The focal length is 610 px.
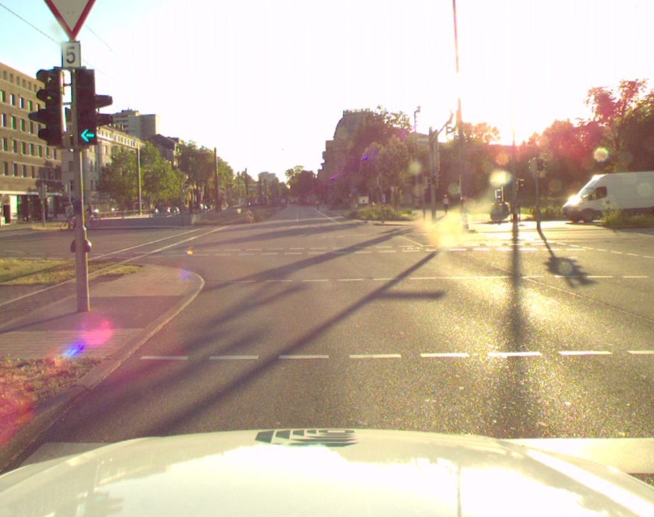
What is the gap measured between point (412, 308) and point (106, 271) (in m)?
8.70

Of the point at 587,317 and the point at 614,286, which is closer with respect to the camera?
the point at 587,317

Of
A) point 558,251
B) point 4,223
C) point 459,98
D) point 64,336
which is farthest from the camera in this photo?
point 4,223

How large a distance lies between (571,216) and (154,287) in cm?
2999

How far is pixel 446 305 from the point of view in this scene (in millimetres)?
8943

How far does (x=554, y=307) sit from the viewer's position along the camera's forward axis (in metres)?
8.75

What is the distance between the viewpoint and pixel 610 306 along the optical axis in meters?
8.89

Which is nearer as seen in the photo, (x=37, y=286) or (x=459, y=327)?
(x=459, y=327)

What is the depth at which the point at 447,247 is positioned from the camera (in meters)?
18.9

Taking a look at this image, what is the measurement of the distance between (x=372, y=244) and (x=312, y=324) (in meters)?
13.8

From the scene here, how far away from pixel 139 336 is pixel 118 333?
1.05 ft

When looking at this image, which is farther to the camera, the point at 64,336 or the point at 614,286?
the point at 614,286

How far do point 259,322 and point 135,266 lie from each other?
8267 millimetres

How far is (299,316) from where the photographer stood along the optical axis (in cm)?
809

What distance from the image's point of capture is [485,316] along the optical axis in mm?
8175

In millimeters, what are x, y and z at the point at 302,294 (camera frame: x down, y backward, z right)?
(563, -10028, -439)

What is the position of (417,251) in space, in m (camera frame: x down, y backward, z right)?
(-0.25, -18.04, 2.60)

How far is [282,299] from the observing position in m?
9.62

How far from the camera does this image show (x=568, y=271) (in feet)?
42.6

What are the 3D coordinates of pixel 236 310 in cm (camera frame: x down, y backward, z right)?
(72, -880, -133)

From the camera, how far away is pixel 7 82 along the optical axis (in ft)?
245

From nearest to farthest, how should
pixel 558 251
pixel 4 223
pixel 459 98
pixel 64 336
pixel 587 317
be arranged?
1. pixel 64 336
2. pixel 587 317
3. pixel 558 251
4. pixel 459 98
5. pixel 4 223

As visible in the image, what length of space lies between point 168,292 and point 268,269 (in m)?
3.84
